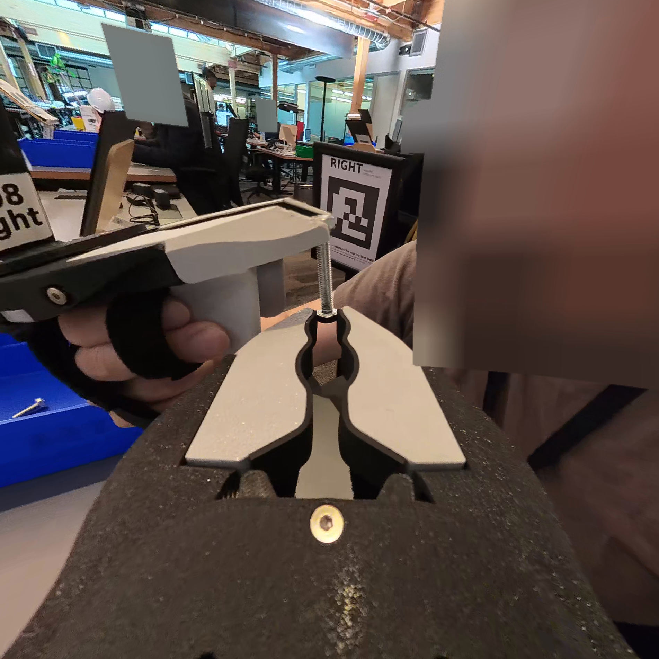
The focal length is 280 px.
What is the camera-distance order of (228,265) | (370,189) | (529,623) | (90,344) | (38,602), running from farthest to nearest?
(370,189)
(38,602)
(90,344)
(228,265)
(529,623)

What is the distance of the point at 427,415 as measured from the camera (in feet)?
0.25

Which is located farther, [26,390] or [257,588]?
[26,390]

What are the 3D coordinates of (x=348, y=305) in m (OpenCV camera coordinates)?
(0.026, -0.033, 0.372)

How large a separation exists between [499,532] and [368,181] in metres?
0.71

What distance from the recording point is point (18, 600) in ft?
0.75

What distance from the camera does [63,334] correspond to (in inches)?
4.83

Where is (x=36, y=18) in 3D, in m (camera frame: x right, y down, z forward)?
(-4.502, -4.798, 4.257)

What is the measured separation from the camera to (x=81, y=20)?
4515 millimetres

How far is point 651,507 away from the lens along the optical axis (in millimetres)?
204

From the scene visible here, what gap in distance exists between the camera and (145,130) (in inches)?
64.97

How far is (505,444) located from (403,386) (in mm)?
28

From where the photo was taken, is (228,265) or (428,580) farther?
(228,265)

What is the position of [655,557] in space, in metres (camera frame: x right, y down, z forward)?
(0.238, 0.165, 0.204)

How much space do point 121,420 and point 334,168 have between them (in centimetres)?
70.9

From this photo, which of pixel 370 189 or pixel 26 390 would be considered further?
pixel 370 189

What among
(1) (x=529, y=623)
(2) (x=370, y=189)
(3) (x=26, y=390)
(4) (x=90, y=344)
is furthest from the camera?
(2) (x=370, y=189)

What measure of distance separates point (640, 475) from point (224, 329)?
1.020ft

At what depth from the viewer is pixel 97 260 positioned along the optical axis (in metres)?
0.09

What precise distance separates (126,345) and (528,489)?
130 millimetres

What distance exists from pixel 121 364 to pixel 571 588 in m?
0.15

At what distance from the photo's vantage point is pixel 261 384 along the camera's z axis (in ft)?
0.27

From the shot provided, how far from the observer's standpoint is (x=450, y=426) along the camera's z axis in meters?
0.07
